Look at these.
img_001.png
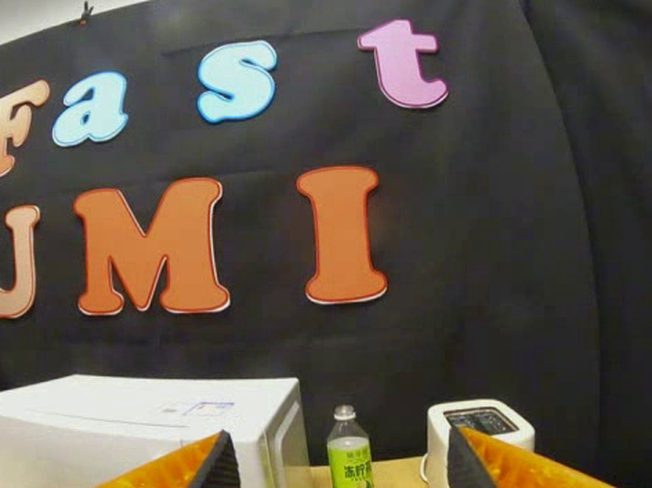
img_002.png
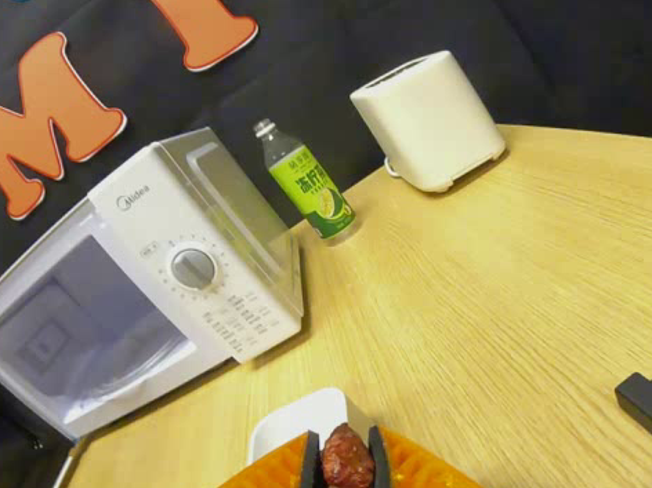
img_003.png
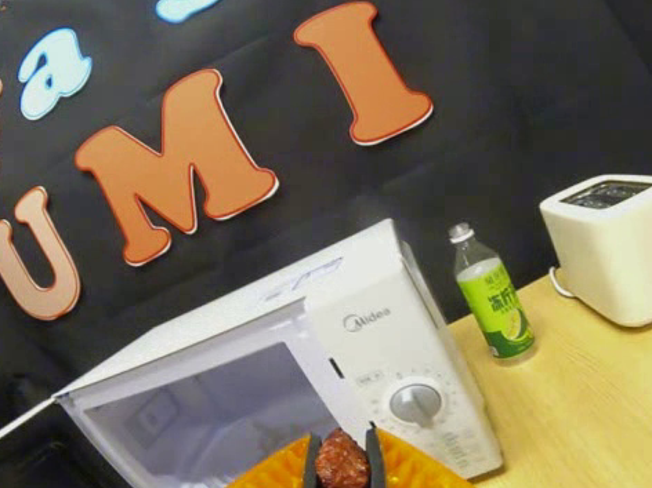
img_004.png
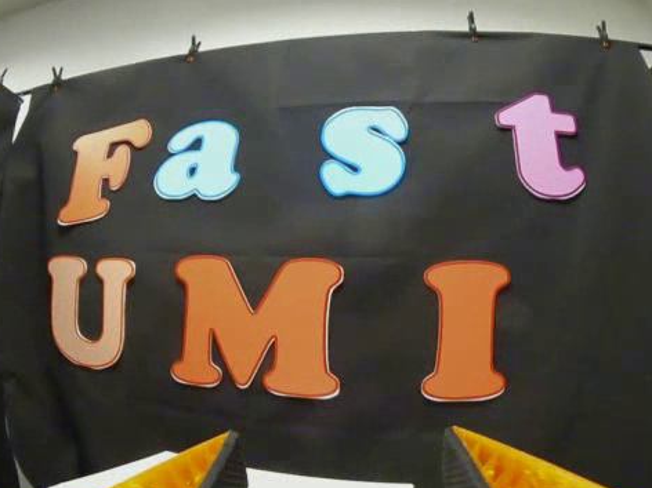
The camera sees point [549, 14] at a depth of 144 centimetres.
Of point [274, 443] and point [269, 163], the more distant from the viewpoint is point [269, 163].
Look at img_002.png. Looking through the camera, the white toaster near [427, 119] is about 46 centimetres away.
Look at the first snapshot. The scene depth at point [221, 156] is 88 centimetres.
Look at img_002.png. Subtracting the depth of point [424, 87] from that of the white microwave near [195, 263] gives -7 centimetres.
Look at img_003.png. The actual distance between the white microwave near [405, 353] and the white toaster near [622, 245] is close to 28 centimetres.
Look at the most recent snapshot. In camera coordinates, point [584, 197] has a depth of 78 centimetres.
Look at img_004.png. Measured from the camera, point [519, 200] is 80 centimetres away.
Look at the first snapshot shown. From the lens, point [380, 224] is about 86 centimetres away.
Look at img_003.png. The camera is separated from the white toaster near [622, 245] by 39 centimetres.
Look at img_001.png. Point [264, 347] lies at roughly 83 centimetres from the camera.
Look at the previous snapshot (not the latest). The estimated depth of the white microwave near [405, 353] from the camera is 31 centimetres.
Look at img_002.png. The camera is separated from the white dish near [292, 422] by 24 centimetres.
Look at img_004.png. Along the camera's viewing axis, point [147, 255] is 90 centimetres out.
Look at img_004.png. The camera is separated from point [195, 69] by 101 centimetres.
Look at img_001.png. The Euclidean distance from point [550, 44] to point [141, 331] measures 125 centimetres.
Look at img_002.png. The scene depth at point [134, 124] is 75 centimetres.
